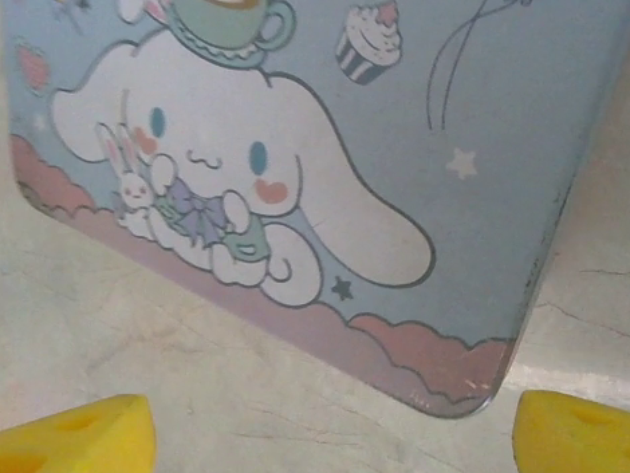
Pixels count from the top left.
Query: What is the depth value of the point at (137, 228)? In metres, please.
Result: 0.156 m
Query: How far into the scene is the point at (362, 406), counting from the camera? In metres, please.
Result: 0.228 m
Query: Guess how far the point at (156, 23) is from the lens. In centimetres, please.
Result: 13.0 cm
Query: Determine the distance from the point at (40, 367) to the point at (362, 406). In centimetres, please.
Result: 26.6 cm
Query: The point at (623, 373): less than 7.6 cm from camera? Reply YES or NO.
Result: NO
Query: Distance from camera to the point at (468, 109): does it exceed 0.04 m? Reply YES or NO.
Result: YES
